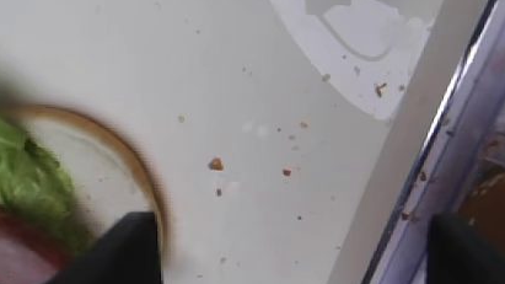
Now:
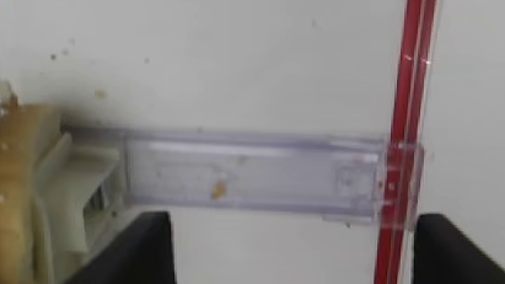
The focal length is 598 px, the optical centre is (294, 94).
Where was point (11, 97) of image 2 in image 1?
out of view
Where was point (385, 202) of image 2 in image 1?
out of view
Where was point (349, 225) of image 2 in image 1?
out of view
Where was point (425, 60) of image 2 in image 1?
out of view
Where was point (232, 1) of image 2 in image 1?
out of view
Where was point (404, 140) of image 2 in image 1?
out of view
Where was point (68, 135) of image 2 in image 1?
out of view
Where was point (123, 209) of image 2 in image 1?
out of view
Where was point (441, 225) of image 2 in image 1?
on the gripper
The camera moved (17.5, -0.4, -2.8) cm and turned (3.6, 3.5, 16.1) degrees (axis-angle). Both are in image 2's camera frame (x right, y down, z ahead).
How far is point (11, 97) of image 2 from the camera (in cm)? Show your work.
Match in image 1: out of view, so can't triangulate
Depth by eye ~ 23.2 cm
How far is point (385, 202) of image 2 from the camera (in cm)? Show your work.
Match in image 1: out of view, so can't triangulate
Depth by eye ~ 24.5 cm
